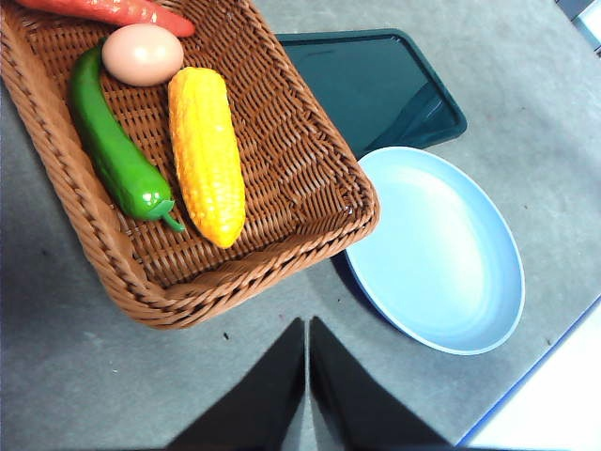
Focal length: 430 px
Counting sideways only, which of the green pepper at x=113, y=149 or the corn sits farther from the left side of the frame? the corn
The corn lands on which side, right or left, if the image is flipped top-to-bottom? left
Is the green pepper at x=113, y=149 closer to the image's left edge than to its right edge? yes
